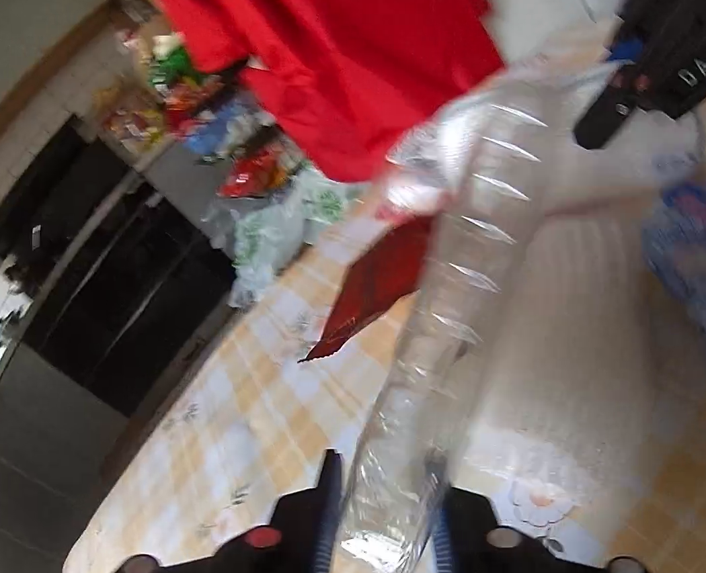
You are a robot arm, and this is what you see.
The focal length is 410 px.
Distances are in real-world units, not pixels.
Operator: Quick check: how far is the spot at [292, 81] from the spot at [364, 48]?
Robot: 94 mm.
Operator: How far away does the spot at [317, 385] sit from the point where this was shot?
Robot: 276 mm.
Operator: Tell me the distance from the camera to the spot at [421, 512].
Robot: 93 mm.
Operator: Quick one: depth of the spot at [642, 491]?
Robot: 110 mm.
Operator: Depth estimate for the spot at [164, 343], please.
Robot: 1763 mm.
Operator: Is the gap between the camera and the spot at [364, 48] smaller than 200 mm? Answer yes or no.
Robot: No.
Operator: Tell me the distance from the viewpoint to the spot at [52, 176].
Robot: 1681 mm.
